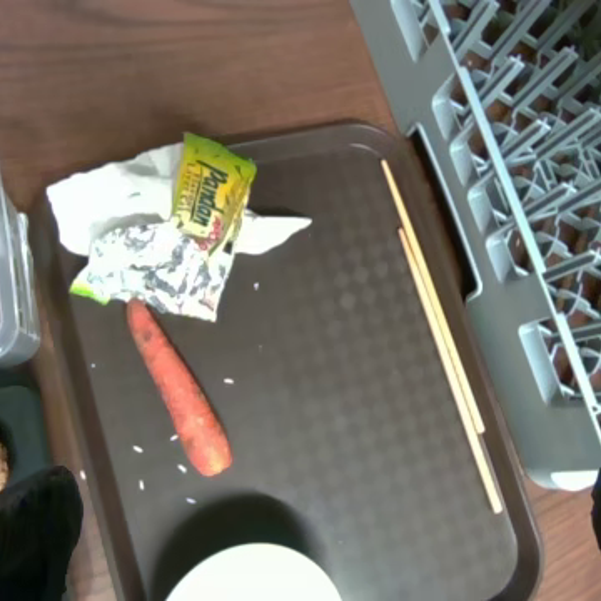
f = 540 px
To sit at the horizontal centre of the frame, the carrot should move right.
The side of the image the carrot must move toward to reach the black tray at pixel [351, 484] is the right.
